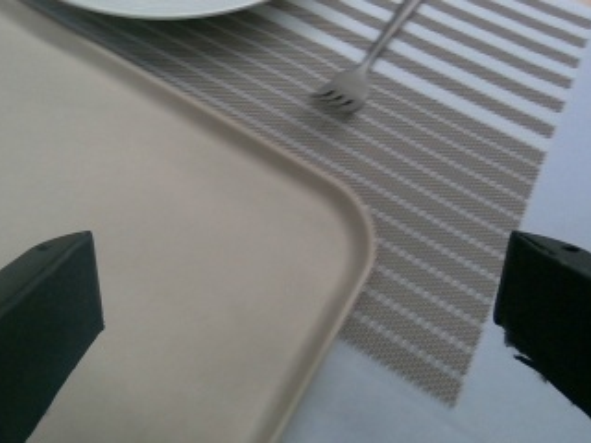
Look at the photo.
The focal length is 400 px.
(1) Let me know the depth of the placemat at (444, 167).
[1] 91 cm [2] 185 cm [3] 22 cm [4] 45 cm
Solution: 3
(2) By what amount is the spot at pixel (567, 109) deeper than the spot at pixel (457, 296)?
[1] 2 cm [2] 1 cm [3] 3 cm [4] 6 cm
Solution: 4
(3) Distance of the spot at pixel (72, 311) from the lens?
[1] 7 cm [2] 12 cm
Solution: 1
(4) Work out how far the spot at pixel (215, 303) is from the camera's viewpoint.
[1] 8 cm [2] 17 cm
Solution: 2
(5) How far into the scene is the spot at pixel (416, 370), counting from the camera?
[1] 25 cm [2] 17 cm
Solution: 2
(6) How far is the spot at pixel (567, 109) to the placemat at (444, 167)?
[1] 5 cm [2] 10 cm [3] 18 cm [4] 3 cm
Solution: 2
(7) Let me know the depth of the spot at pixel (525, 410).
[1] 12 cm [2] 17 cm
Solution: 2
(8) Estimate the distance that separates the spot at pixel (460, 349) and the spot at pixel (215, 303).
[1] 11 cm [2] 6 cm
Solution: 1
